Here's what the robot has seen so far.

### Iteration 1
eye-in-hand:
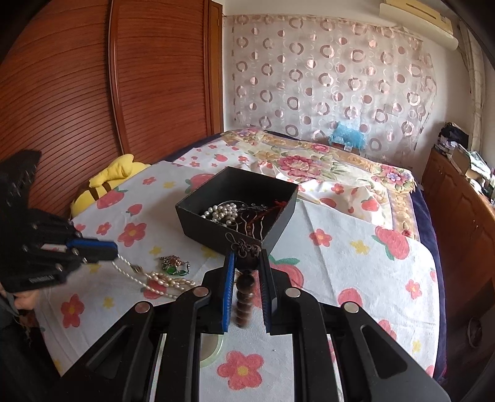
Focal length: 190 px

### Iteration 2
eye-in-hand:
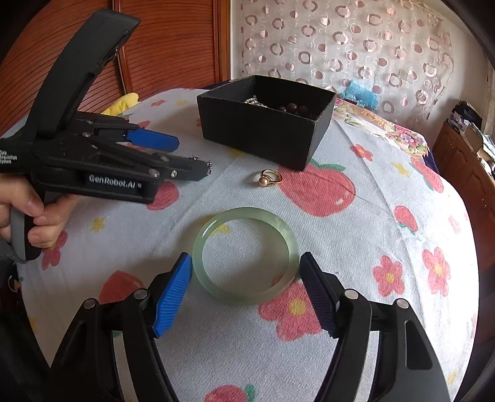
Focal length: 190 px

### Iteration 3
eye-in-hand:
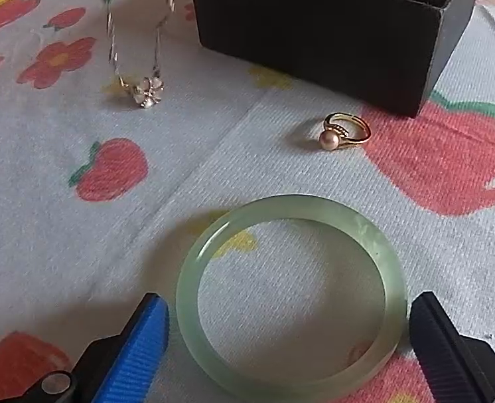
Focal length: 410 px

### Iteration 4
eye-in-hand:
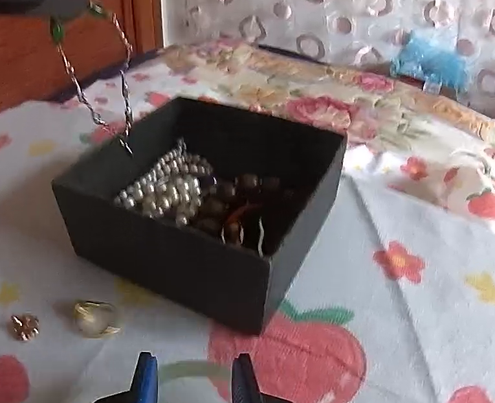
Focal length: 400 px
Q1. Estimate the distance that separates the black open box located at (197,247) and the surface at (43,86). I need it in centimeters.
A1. Roughly 105.4 cm.

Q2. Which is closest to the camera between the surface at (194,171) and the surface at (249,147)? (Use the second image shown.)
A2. The surface at (194,171).

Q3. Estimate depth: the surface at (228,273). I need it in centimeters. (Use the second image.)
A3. Roughly 11.9 cm.

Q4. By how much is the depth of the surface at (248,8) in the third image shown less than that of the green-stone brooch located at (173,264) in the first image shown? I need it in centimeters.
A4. 4.9 cm.

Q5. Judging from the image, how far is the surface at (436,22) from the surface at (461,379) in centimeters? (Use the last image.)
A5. Roughly 196.6 cm.

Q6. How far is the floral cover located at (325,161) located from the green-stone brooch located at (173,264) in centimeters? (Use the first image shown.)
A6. Roughly 113.9 cm.

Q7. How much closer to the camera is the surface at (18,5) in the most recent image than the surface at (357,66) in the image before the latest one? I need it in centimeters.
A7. 5.8 cm.

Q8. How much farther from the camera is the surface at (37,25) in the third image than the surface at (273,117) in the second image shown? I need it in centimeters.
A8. 12.5 cm.

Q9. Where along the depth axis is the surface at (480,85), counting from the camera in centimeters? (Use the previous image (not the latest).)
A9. Roughly 18.6 cm.

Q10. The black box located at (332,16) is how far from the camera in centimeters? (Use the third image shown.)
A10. Roughly 15.7 cm.

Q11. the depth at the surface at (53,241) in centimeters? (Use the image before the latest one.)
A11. Roughly 14.7 cm.

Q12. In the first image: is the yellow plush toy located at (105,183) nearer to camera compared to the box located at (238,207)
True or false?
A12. False.

